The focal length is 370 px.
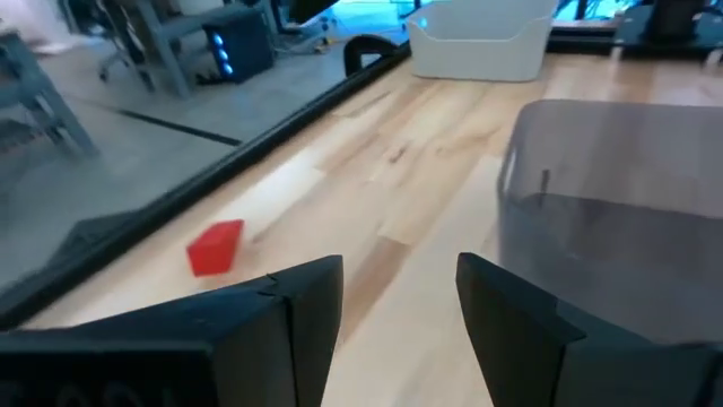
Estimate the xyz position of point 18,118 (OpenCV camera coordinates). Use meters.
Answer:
(-2.351, -0.607, 2.460)

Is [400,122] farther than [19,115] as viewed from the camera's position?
No

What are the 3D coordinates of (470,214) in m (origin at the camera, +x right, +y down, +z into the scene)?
(0.089, 0.006, 0.308)

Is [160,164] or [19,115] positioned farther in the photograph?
[19,115]

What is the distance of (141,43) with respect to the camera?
3069 millimetres

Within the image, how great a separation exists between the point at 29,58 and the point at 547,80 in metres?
2.959

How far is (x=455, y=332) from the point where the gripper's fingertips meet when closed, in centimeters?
13.9

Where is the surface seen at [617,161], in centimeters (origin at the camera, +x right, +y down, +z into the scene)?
(19.3, -3.6, 27.8)

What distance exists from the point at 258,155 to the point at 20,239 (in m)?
2.151

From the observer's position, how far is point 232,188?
15.23 inches

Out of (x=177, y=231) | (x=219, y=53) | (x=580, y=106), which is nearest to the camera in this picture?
(x=580, y=106)

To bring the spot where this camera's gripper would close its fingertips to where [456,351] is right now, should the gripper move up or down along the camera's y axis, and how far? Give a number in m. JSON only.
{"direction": "down", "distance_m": 0.066}

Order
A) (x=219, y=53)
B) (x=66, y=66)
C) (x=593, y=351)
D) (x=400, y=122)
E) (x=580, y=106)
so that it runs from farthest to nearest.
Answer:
1. (x=66, y=66)
2. (x=219, y=53)
3. (x=400, y=122)
4. (x=580, y=106)
5. (x=593, y=351)

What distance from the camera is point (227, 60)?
3126mm

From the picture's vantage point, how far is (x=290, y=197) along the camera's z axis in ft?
1.183

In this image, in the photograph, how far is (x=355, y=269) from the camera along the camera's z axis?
0.277m

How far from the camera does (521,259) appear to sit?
214 millimetres

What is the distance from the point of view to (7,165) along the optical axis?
2509 mm

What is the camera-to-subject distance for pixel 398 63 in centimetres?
62.0

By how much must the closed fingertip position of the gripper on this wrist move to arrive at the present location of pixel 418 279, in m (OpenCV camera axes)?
(0.028, 0.033, 0.153)

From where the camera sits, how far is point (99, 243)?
319 millimetres

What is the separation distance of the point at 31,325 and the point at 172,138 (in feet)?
8.408

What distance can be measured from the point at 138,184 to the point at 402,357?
232.0cm

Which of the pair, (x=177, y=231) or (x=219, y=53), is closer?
(x=177, y=231)

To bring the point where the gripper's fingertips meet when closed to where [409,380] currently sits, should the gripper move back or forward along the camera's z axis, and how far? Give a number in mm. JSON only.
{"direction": "forward", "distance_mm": 98}

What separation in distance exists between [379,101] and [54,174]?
2.723 m

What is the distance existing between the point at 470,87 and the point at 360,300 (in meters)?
0.375
